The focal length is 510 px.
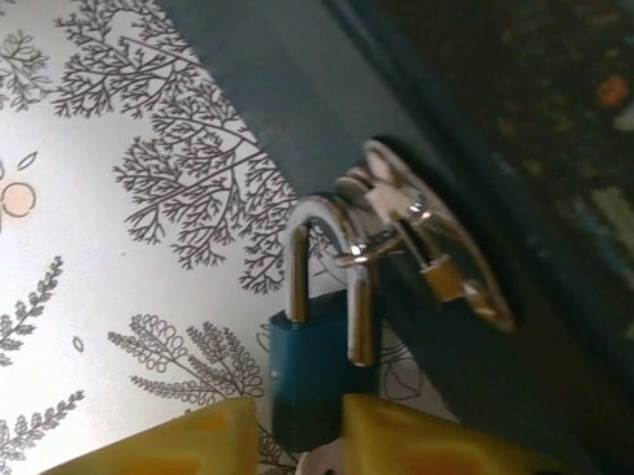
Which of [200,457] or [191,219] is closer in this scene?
[200,457]

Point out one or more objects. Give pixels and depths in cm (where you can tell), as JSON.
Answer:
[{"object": "hasp", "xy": [426, 240]}, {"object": "box", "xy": [264, 46]}, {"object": "silver shackle", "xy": [322, 260], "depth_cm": 11.1}, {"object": "padlock", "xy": [313, 364], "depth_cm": 8.9}]

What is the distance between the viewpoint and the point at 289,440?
0.092 metres

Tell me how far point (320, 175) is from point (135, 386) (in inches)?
2.30

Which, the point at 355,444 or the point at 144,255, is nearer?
the point at 355,444

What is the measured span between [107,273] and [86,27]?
0.181ft

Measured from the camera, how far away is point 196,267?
0.108m

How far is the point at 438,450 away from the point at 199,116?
8.1cm

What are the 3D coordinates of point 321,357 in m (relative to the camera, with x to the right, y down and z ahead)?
(0.001, 0.021, 0.090)

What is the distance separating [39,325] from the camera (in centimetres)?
10.2

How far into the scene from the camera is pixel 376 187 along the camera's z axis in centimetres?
6.3

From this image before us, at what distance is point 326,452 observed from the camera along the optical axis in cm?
10.6

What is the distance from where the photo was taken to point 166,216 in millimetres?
108

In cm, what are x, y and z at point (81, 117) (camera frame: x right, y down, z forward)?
(-5.2, -2.6, 10.7)

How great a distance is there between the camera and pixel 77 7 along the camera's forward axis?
0.110m

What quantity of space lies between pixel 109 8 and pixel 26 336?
0.074 meters

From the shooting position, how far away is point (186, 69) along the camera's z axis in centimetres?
11.2

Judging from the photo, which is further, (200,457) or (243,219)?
(243,219)
